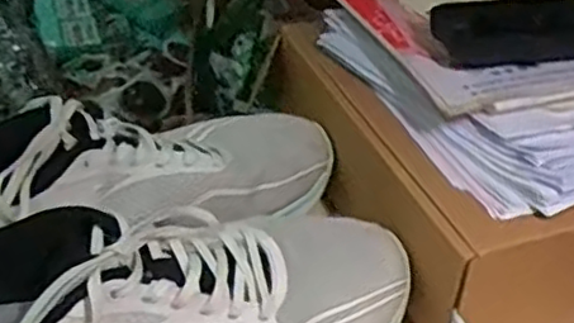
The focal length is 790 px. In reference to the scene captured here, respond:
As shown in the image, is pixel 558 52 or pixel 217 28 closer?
pixel 558 52

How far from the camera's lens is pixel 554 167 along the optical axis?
42.5 cm

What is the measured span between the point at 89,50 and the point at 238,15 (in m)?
0.583

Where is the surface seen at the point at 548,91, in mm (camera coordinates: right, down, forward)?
(154, -41, 467)

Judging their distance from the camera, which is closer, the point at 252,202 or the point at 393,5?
the point at 252,202

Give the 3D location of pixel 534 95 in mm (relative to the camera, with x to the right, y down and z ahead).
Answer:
(144, -39, 461)

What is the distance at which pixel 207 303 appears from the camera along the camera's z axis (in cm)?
38.7

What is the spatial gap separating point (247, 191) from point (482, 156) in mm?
139

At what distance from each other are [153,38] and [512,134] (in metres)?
1.006

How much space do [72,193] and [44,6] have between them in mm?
1102

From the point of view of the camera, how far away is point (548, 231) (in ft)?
1.348

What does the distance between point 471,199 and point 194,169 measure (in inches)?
6.31

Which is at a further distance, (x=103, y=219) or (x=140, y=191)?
(x=140, y=191)

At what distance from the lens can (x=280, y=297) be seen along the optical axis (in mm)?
414

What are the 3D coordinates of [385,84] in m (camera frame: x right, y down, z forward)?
(0.064, -0.050, 0.510)

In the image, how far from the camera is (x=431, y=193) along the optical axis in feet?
1.439

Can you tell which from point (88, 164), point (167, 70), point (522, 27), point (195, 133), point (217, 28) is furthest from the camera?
point (167, 70)

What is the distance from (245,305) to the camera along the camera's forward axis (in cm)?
40.1

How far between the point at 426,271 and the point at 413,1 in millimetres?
186

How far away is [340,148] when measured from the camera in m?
0.533

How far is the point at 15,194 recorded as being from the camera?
410 millimetres

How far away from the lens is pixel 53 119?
442mm

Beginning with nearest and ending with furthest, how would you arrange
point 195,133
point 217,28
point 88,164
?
point 88,164
point 195,133
point 217,28
